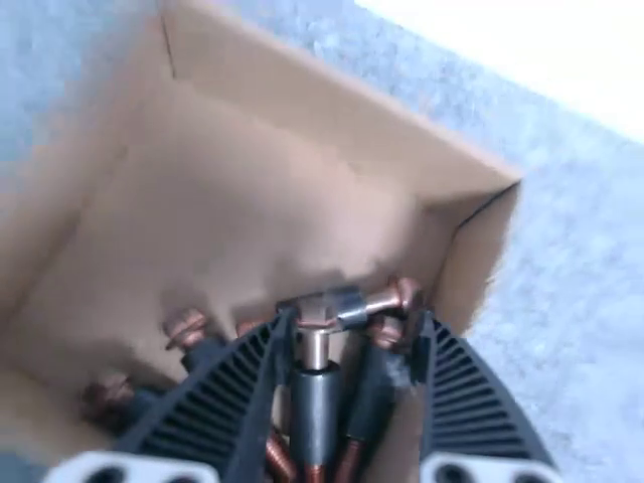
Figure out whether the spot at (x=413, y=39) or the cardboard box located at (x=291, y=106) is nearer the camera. It's the cardboard box located at (x=291, y=106).
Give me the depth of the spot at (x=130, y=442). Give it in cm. Maybe 7.7 centimeters.
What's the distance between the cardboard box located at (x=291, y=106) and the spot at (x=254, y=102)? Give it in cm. Approximately 2.1 centimeters.
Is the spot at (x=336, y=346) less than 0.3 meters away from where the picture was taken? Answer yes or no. yes
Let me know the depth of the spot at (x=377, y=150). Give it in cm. 19.5 centimeters, roughly.
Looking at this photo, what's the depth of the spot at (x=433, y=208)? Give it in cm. 21.7 centimeters.
